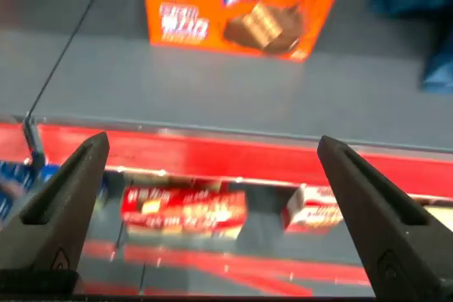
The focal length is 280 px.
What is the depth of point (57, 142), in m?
0.249
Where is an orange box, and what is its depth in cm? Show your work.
Location: (265, 28)
Edge pixels: (149, 30), (320, 30)
Size in the image = 320 - 149 = 171 px
Actual size ≈ 17.2 cm
Distance = focal length · actual size / size in the image = 280 · 17.2 / 171 = 28.2 cm
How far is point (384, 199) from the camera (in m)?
0.087
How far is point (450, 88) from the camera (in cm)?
27.4
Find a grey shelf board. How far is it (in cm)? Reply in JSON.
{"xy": [349, 96], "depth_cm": 26.8}
